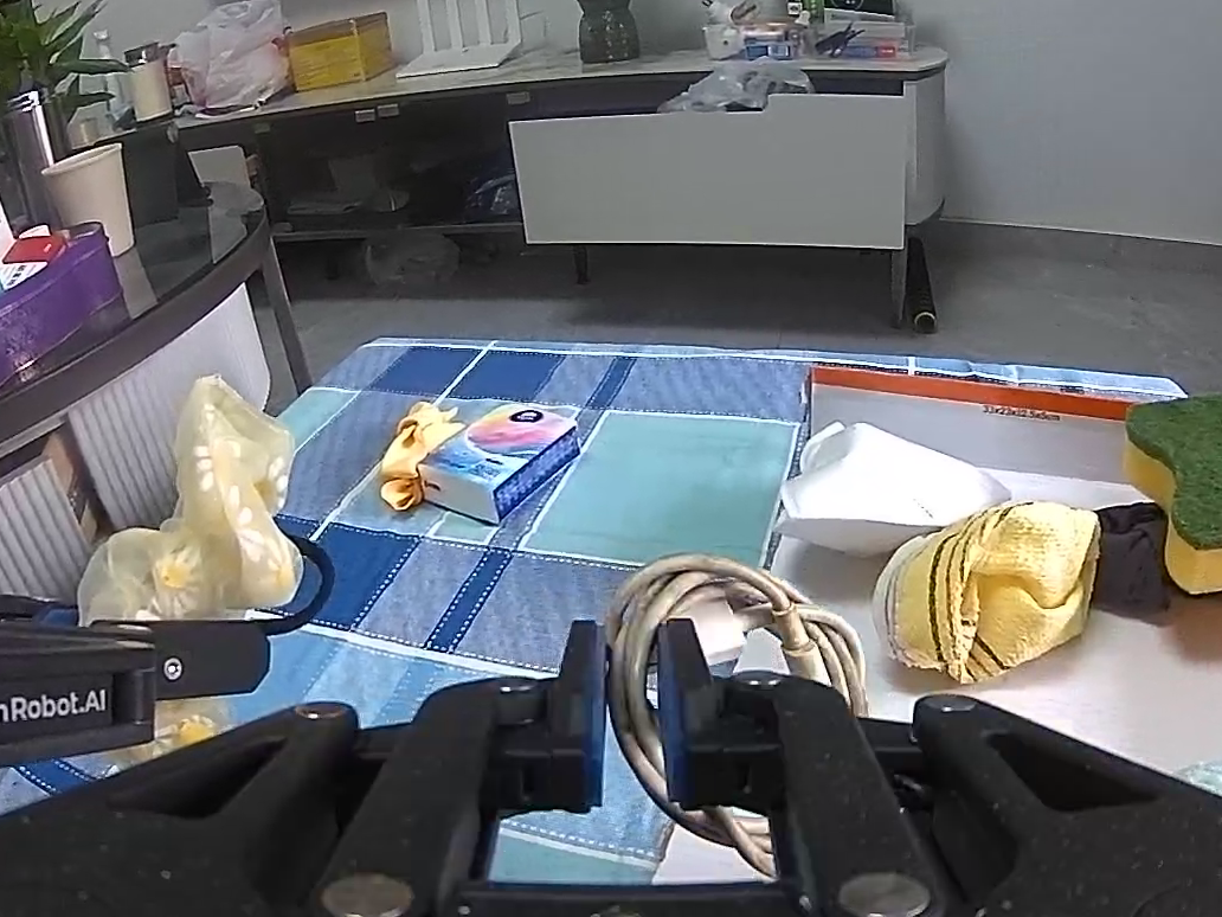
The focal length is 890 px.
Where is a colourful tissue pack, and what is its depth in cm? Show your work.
Position in the image: (497, 462)
Opposite edges: (439, 506), (562, 415)
Span in the image = √((562 - 439)² + (506 - 415)²) = 153 px
Real span ≈ 7.9 cm
Depth = focal length × real span / span in the image = 890 × 7.9 / 153 = 46.0 cm
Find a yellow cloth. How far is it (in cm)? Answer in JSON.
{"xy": [431, 425], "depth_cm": 46.1}
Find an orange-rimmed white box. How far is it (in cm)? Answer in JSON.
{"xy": [1214, 677], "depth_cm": 28.3}
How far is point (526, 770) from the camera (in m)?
0.086
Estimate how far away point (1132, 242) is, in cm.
150.3
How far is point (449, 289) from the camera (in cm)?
170.1
